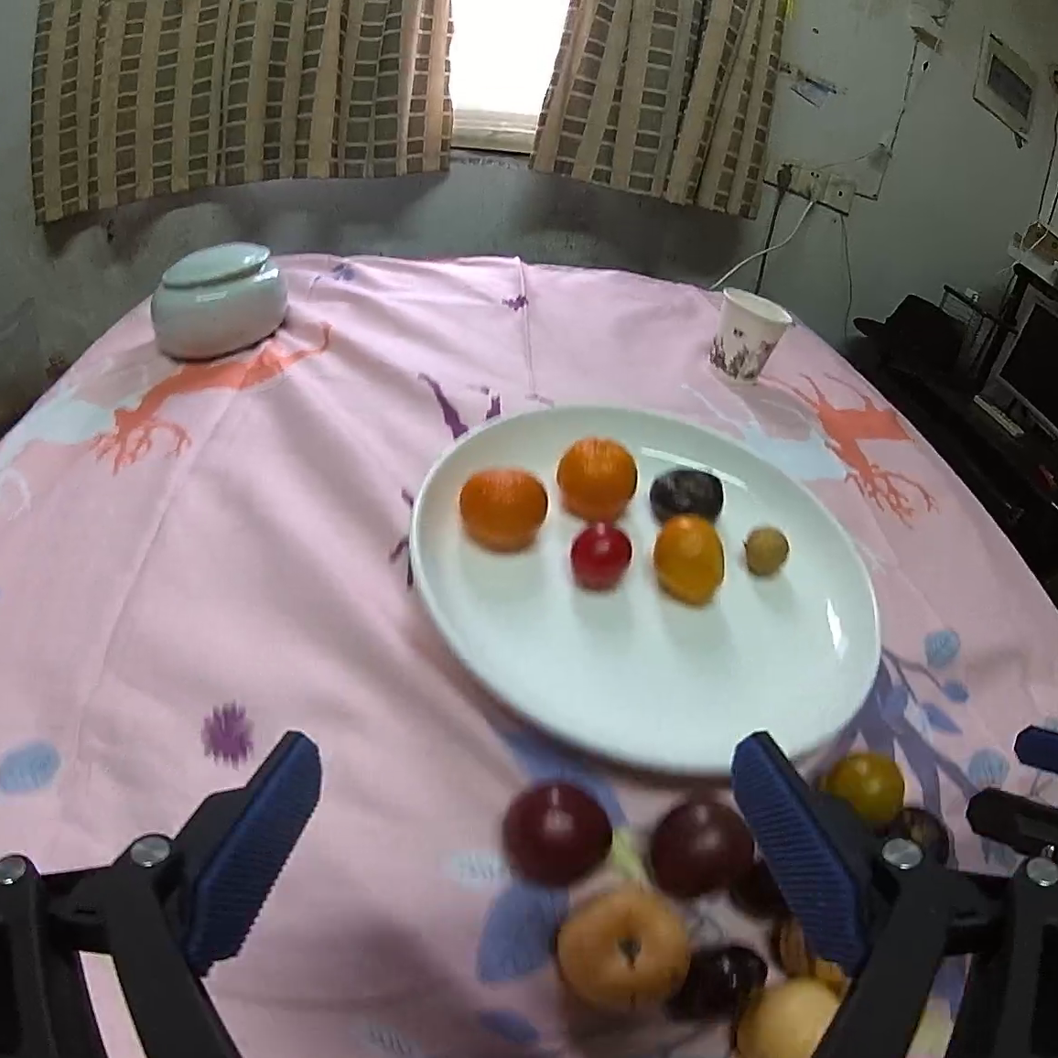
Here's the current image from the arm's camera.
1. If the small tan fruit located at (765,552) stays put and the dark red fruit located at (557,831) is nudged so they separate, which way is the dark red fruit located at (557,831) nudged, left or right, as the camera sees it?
Left
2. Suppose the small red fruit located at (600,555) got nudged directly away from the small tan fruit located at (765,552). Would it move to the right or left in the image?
Left
